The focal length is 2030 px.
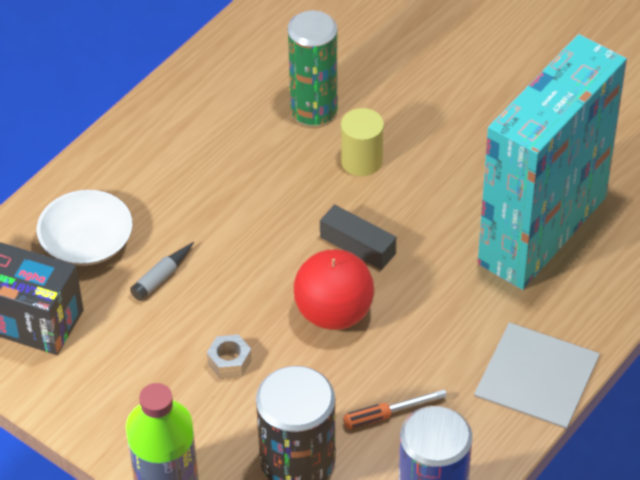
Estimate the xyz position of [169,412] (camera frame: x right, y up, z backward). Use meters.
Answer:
(-0.137, -0.157, -1.843)

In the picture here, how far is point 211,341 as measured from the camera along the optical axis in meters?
2.07

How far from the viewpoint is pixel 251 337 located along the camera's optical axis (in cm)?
207.2

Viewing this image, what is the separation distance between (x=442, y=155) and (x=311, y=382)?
42.2 centimetres

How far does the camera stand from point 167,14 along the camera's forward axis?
11.839ft

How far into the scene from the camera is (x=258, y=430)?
1920mm

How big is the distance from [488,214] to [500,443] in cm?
23.7

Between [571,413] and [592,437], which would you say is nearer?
[571,413]

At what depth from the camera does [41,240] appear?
2120mm

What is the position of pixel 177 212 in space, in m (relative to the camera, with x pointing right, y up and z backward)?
(-0.153, 0.030, -2.180)

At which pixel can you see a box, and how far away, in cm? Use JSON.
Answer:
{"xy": [549, 160], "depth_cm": 198.0}

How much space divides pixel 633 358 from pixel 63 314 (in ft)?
1.91

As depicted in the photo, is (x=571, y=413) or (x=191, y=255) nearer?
(x=571, y=413)

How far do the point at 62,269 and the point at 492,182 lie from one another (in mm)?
439

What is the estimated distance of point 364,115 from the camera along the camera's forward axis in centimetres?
218.5

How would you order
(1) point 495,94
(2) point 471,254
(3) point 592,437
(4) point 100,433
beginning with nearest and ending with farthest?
(4) point 100,433 → (2) point 471,254 → (1) point 495,94 → (3) point 592,437

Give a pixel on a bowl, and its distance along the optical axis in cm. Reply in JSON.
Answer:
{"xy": [84, 227], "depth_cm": 216.3}

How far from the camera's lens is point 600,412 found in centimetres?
305.4

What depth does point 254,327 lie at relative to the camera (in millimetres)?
2080
